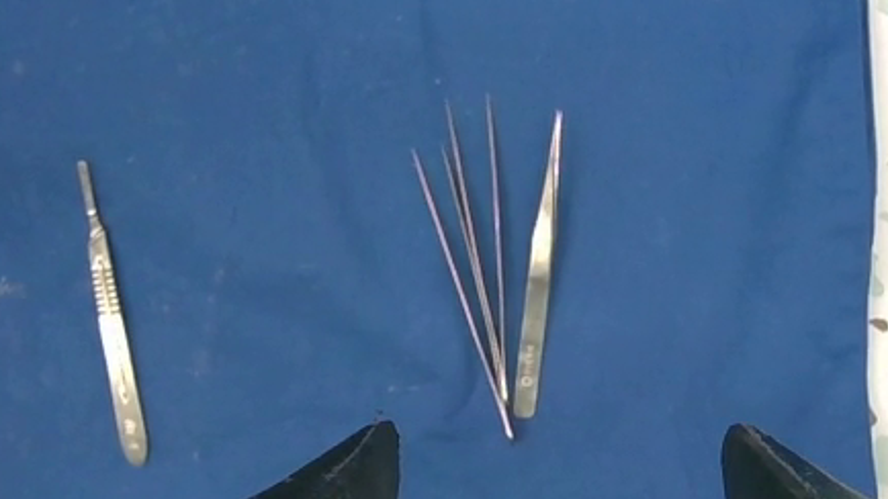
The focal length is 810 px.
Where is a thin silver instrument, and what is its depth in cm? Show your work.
Pixel: (115, 346)
Edges: (78, 162), (138, 465)
Span in the image = sqrt((138 - 78)^2 + (465 - 162)^2) = 309 px
True span: about 13.7 cm
Depth = focal length * true span / span in the image = 810 * 13.7 / 309 = 35.9 cm
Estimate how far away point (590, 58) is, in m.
0.336
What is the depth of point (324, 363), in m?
0.357
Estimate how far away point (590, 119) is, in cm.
34.0
